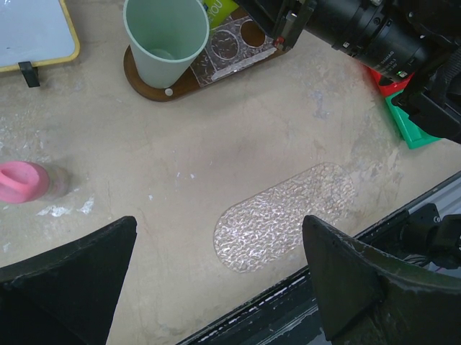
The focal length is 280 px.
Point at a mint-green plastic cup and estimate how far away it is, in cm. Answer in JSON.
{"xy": [168, 30], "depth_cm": 36.0}
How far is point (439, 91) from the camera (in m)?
0.23
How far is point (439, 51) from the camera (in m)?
0.23
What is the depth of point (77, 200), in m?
0.39
